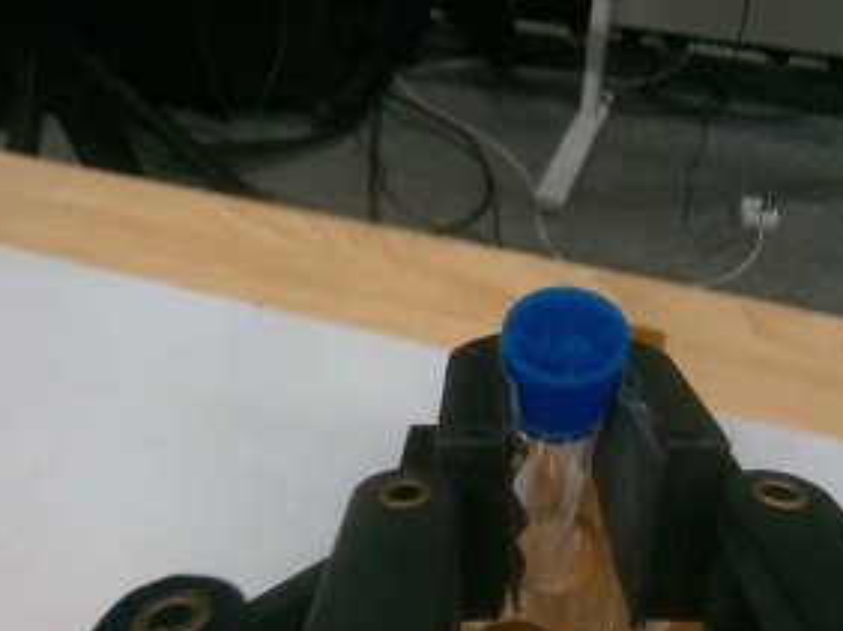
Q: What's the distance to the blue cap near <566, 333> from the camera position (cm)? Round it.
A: The blue cap near <566, 333> sits about 9 cm away.
